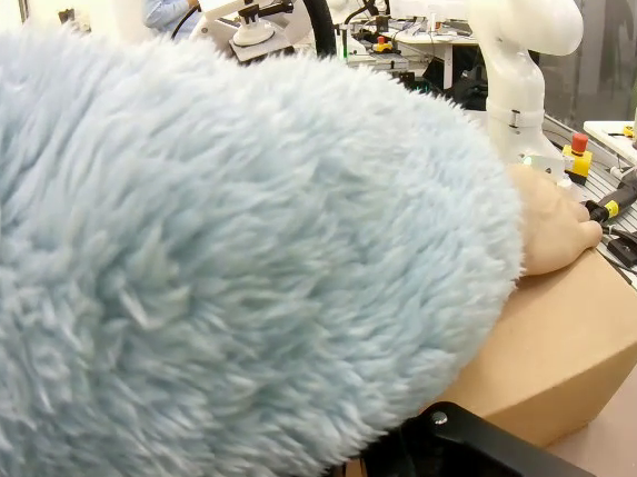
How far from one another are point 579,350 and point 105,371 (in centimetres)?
18.8

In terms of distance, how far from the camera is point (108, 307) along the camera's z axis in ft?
0.20

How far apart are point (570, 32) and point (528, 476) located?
66.5 centimetres

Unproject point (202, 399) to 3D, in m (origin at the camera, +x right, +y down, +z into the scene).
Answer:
(-0.021, 0.029, 0.067)

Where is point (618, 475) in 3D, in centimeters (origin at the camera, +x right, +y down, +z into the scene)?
(20.0, 15.6, 17.8)

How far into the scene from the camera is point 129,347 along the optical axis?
6.3 cm

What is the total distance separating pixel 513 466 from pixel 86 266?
0.328 feet

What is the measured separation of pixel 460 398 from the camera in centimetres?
14.9

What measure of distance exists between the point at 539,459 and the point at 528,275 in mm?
143

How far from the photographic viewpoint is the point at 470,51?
2.16 m

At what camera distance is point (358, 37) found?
7.691 ft

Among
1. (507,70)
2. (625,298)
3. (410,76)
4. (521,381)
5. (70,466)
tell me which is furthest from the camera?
(410,76)

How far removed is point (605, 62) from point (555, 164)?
271.0 cm

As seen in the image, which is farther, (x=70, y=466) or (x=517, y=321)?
(x=517, y=321)

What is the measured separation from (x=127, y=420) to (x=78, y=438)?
0.039 feet

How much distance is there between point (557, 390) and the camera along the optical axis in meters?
0.15

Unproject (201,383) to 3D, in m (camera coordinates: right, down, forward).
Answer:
(-0.021, 0.026, 0.067)

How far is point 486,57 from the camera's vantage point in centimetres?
64.0

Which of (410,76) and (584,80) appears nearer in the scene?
(410,76)

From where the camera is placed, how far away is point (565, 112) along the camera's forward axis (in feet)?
10.14

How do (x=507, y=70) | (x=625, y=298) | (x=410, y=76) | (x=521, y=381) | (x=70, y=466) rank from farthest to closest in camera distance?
1. (x=410, y=76)
2. (x=507, y=70)
3. (x=625, y=298)
4. (x=521, y=381)
5. (x=70, y=466)

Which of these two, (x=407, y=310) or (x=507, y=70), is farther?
(x=507, y=70)

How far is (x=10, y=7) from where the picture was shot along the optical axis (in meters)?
2.90
